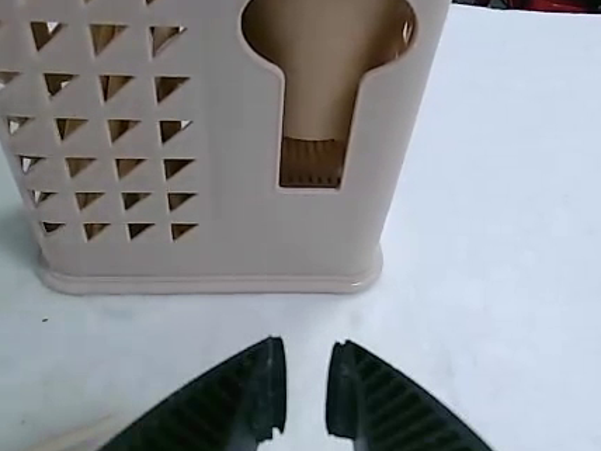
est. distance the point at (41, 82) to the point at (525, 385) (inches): 7.7
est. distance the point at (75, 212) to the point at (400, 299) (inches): 5.2
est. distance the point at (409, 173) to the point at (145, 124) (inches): 6.5
